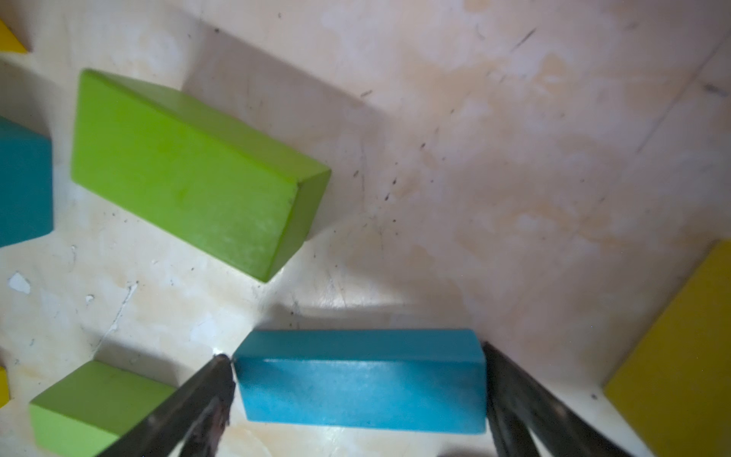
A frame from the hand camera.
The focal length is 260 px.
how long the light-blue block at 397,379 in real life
Roughly 9 cm.

